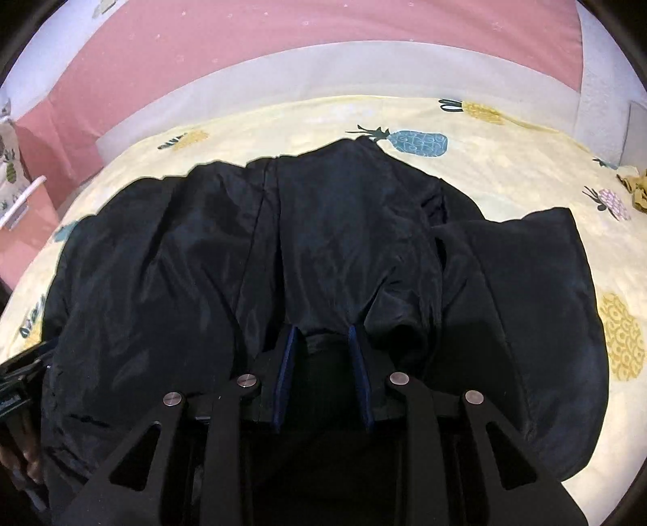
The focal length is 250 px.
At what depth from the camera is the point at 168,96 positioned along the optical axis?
521mm

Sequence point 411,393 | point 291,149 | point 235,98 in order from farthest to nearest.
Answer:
point 235,98, point 291,149, point 411,393

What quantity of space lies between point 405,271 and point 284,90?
62.8 cm

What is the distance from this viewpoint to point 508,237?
0.454ft

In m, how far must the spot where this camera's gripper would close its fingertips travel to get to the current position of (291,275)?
0.04

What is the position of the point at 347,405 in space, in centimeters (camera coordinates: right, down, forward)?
(0.9, 5.8, 9.7)

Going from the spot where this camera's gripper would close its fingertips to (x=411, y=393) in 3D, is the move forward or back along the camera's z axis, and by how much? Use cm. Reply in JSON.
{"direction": "back", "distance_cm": 5.9}

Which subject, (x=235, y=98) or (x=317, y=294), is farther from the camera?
(x=235, y=98)

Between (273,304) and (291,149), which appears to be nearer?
(273,304)

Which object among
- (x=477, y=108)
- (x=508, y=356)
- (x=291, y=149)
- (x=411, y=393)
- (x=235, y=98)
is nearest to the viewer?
(x=411, y=393)

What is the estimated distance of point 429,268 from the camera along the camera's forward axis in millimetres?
127

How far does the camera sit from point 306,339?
12.1 centimetres

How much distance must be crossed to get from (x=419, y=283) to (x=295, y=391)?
8.1 centimetres

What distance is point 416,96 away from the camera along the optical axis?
1.575ft

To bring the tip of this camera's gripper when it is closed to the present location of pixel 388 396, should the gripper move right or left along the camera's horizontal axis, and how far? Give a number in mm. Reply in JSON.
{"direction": "right", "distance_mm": 19}

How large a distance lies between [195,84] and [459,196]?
0.76 m

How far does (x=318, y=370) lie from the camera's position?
110 millimetres

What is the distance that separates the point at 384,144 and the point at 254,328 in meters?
0.34

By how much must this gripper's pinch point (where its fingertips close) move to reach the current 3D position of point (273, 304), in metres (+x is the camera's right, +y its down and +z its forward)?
(-0.029, -0.019, 0.004)

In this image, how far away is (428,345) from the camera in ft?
0.37

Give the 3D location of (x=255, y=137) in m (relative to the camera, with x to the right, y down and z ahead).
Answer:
(-0.139, -0.263, 0.430)

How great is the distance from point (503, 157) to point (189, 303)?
47.4 cm

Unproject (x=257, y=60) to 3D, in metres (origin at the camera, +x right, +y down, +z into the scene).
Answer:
(-0.174, -0.538, 0.452)

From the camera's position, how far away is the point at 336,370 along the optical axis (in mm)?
110

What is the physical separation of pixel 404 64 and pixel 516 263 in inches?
22.51

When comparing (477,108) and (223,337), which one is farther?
(477,108)

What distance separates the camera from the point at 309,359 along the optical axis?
0.11m
